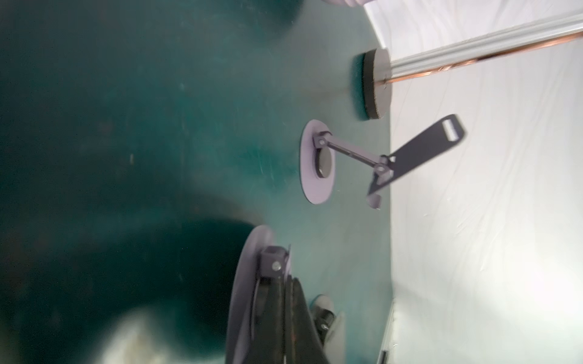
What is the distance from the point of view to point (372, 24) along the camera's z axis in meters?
0.44

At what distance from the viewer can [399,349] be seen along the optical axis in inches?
28.32

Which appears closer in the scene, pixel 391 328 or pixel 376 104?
pixel 376 104

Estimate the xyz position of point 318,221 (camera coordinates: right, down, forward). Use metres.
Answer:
(0.032, 0.045, 0.218)

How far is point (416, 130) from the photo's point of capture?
639 mm

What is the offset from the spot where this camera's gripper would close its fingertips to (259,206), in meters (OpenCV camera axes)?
(-0.020, -0.030, 0.046)

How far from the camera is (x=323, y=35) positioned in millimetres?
229

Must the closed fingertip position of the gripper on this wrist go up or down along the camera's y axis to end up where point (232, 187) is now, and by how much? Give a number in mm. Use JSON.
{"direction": "up", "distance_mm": 44}

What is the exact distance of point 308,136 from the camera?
197 mm

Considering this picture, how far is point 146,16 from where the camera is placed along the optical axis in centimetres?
8.4

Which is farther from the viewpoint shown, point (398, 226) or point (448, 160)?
point (398, 226)

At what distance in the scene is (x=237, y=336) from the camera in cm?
8.7

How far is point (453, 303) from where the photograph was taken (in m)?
0.62

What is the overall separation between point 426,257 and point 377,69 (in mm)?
581

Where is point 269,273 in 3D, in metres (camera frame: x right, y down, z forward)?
(-0.008, 0.043, 0.095)

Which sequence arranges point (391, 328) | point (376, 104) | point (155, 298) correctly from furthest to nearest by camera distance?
1. point (391, 328)
2. point (376, 104)
3. point (155, 298)

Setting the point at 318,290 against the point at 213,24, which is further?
the point at 318,290

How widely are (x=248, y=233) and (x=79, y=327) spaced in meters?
0.08

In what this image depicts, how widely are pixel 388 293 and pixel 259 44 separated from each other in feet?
2.27

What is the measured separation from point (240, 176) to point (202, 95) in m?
0.05

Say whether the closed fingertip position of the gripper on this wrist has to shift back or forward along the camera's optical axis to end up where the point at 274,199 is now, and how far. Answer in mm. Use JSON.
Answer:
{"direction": "forward", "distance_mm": 61}

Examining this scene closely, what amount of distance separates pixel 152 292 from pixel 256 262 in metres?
0.04

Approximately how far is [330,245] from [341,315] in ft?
0.23

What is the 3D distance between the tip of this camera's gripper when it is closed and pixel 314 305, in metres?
0.14

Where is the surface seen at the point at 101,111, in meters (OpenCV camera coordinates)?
(-0.067, -0.021, 0.073)

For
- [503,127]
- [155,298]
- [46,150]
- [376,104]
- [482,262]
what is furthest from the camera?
[482,262]

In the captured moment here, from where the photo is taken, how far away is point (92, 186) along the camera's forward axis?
0.232ft
